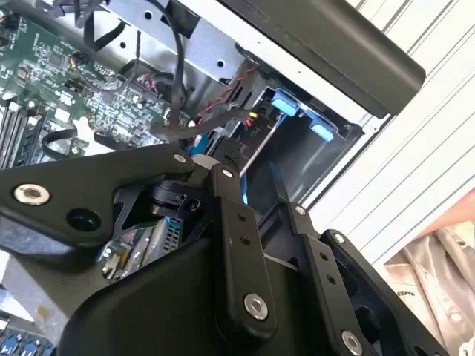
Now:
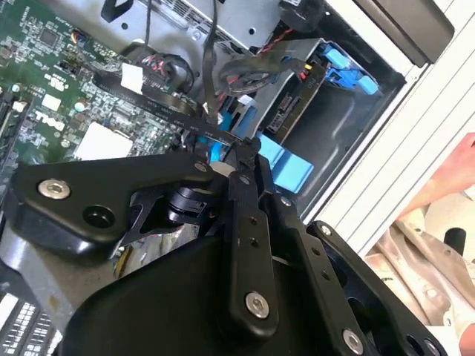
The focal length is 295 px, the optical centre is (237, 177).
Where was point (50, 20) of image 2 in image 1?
[56, 44]
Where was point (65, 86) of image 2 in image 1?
[72, 101]
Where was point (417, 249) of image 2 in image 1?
[455, 265]
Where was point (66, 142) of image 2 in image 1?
[76, 149]
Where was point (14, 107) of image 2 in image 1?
[29, 122]
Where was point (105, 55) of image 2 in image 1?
[105, 74]
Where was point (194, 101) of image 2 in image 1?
[188, 116]
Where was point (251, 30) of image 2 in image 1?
[220, 63]
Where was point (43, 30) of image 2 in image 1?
[51, 53]
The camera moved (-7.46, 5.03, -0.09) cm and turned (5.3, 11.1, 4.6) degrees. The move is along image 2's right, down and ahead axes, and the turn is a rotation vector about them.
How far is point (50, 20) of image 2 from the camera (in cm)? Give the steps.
Same point in image 1: (56, 44)
Lens distortion: small
Corrected for the turn = (56, 44) rotated by (-5.3, -11.1, -4.6) degrees = (-36, 77)
Disparity in x = -36 − 50 = -86 px
Pixels from centre = -36 − 237 = -273 px
Depth = (focal length × move right − pixels from centre × move ahead) / disparity = (295 × (-7.46) − (-273) × (-0.09)) / (-86) = (-2200.7 − 24.57) / (-86) = -2225.27 / (-86) = 25.9 cm
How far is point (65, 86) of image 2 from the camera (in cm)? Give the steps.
Same point in image 1: (72, 101)
Lens distortion: small
Corrected for the turn = (72, 101) rotated by (-5.3, -11.1, -4.6) degrees = (-15, 138)
Disparity in x = -15 − 65 = -80 px
Pixels from centre = -15 − 237 = -252 px
Depth = (focal length × move right − pixels from centre × move ahead) / disparity = (295 × (-7.46) − (-252) × (-0.09)) / (-80) = (-2200.7 − 22.68) / (-80) = -2223.38 / (-80) = 27.8 cm
